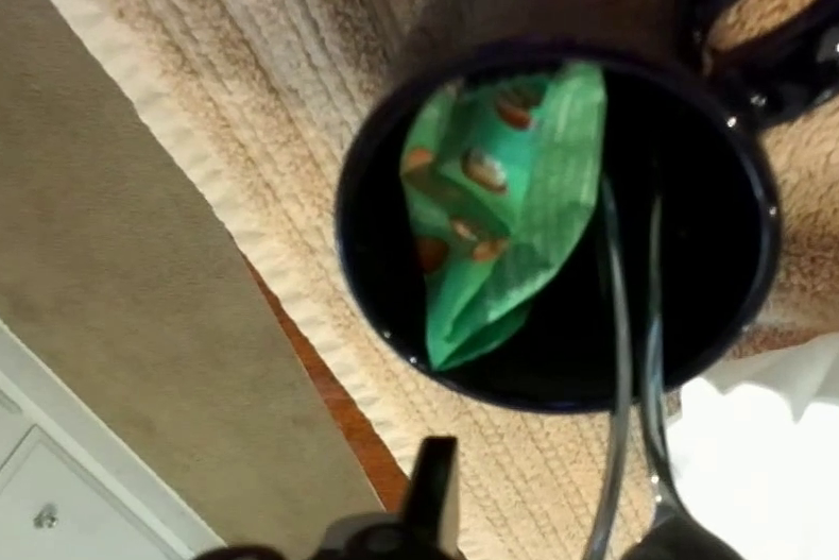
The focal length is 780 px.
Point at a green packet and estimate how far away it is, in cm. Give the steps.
Pixel: (514, 199)
Edges: (412, 231), (596, 202)
Span in the image = √((596 - 412)² + (231 - 202)²) = 186 px
Physical span ≈ 3.9 cm
Distance = focal length × physical span / span in the image = 780 × 3.9 / 186 = 16.4 cm
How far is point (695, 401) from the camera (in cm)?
21.9
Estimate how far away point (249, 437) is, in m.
1.560
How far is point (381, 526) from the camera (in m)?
0.117
